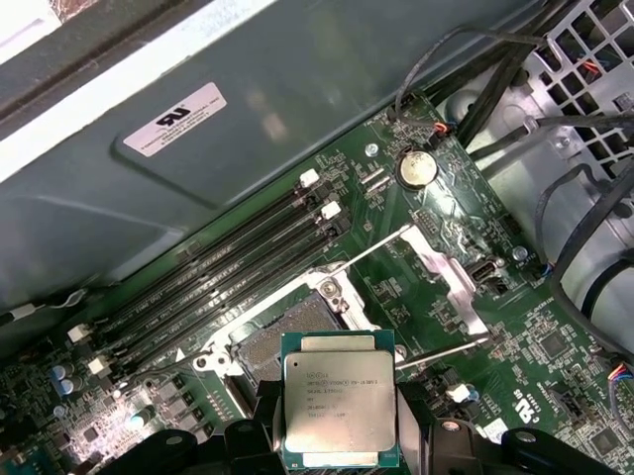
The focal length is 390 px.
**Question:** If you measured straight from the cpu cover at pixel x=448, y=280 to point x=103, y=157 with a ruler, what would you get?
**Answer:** I'd say 17.6 centimeters.

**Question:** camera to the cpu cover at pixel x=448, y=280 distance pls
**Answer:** Around 21.6 centimeters.

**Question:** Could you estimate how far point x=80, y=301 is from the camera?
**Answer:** About 21.3 centimeters from the camera.

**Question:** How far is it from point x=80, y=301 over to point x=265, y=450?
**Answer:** Somewhere around 16.5 centimeters.

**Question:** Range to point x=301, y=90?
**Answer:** It's roughly 14.6 centimeters from the lens.

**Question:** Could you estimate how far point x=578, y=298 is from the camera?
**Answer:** Approximately 22.8 centimeters.

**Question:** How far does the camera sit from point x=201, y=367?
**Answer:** 21.7 centimeters.

